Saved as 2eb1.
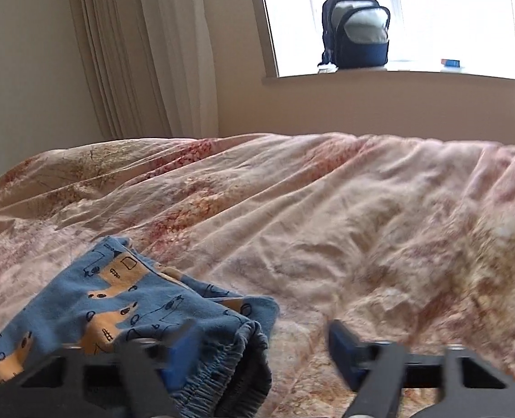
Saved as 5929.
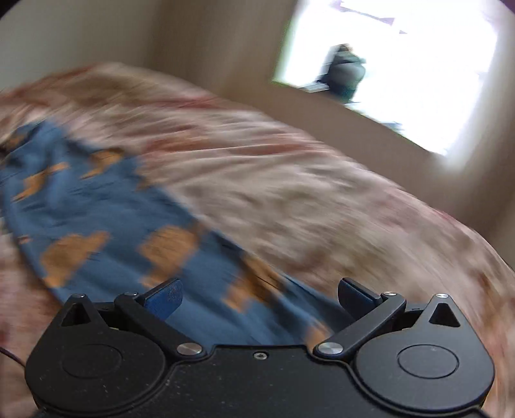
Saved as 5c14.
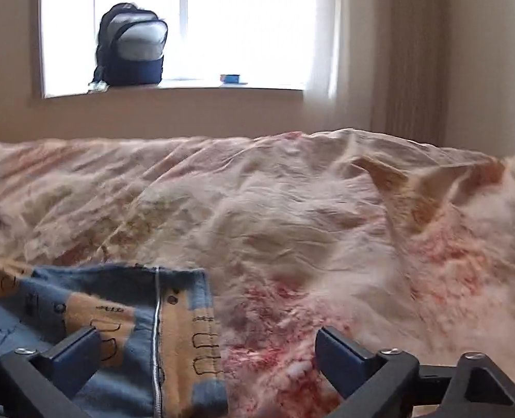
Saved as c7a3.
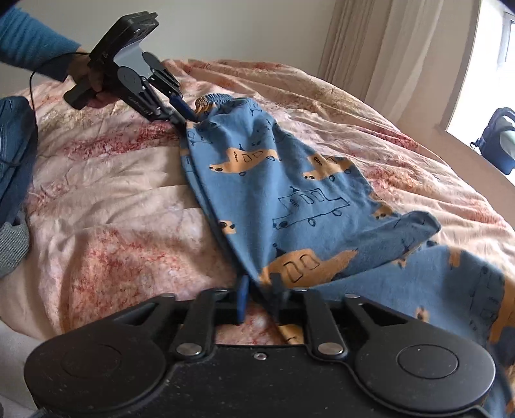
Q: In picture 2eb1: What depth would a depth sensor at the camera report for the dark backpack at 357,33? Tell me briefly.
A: Roughly 57.3 in from the viewpoint.
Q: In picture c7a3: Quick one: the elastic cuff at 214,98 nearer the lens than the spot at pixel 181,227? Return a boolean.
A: false
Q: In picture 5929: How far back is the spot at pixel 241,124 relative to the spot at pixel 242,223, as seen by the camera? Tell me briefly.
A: The spot at pixel 241,124 is farther by 7.2 in.
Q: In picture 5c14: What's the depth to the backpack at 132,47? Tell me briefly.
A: Its depth is about 63.7 in.
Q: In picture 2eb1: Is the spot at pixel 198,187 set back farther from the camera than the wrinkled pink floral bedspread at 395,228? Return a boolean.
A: true
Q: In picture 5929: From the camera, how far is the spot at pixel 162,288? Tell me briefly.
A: The spot at pixel 162,288 sits about 4.2 in away.
